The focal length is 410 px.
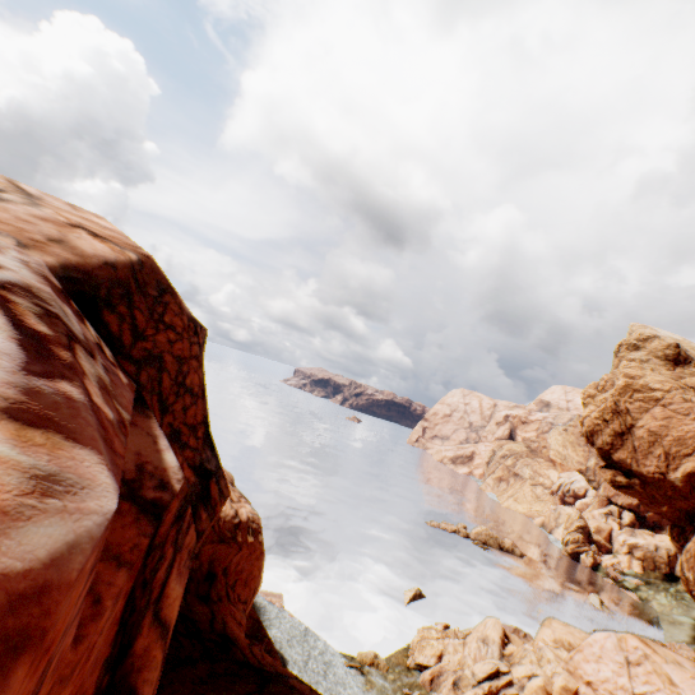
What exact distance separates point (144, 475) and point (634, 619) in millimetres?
77676

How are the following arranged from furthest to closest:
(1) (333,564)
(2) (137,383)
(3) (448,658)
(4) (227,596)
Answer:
1. (1) (333,564)
2. (3) (448,658)
3. (4) (227,596)
4. (2) (137,383)

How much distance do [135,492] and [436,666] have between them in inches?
1441

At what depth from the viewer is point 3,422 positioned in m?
2.42

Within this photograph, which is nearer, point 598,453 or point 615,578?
point 598,453

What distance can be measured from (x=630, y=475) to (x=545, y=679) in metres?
34.3

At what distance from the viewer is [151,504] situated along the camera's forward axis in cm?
502

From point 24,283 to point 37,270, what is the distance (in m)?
0.80

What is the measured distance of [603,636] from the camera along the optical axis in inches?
1079

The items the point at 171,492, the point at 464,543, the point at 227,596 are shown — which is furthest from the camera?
the point at 464,543

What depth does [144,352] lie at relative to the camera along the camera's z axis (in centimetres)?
703

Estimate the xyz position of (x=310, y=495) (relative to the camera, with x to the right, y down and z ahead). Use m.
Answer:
(-6.07, 24.91, 69.34)

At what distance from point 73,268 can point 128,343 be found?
134cm

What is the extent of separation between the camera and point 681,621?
5893 centimetres

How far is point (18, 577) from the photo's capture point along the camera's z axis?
182cm

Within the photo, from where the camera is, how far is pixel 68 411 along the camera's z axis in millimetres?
2937

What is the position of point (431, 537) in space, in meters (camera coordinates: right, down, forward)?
(13.84, 30.93, 66.27)

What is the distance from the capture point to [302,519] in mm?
58546

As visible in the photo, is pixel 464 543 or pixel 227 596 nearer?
pixel 227 596

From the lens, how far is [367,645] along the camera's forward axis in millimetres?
35804

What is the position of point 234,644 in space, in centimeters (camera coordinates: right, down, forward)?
(-304, 802, 1124)

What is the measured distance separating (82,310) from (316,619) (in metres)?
40.3
